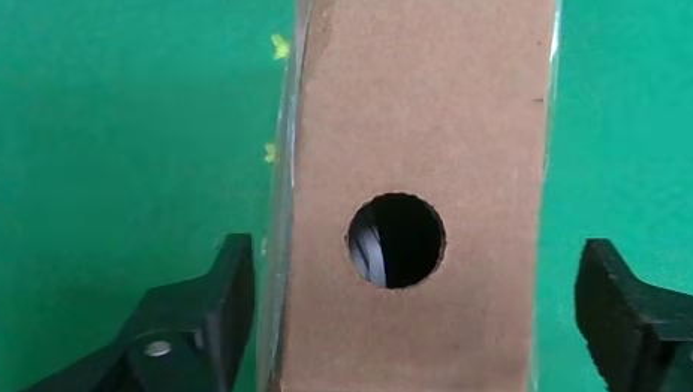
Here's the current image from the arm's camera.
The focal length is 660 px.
distance camera the spot at 219,166
=> 41.7 cm
distance camera the spot at 569,109
=> 42.7 cm
distance camera the spot at 234,42
=> 42.0 cm
distance camera the spot at 159,204
=> 41.6 cm
